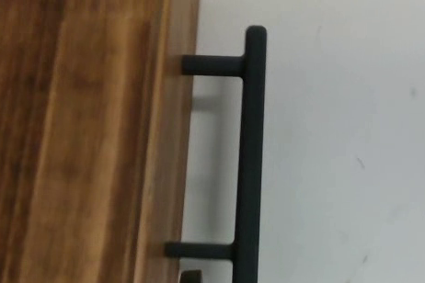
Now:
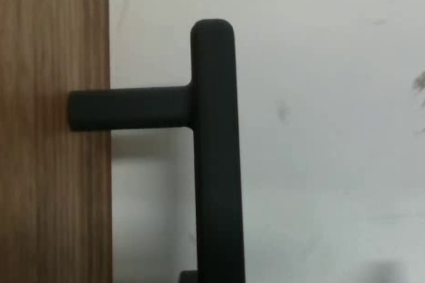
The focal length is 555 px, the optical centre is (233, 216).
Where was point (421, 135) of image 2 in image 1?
out of view
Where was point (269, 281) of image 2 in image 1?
[406, 187]
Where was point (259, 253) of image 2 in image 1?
[400, 171]
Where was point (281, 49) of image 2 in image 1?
[416, 59]
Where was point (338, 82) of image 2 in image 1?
out of view
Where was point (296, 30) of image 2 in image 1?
out of view
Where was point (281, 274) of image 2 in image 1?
[414, 184]
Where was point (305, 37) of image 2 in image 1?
out of view
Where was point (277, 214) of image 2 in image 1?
[411, 150]
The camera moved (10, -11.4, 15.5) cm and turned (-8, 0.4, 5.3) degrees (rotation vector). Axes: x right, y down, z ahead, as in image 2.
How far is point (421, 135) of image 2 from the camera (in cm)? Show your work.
Match in image 1: out of view, so can't triangulate
Depth ≈ 24.0 cm
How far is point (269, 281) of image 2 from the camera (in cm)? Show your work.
Match in image 1: (406, 187)
Lens distortion: small
Without the rotation = (406, 187) rotated by (8, -0.4, -5.3) degrees = (398, 92)
Parallax in y = 92 − 281 = -189 px
Pixels from centre = 92 − 216 = -124 px
Depth = (focal length × move down − pixels from centre × move ahead) / parallax = (555 × (-11.4) − (-124) × 15.5) / (-189) = (-6327 − (-1922)) / (-189) = -4405 / (-189) = 23.3 cm
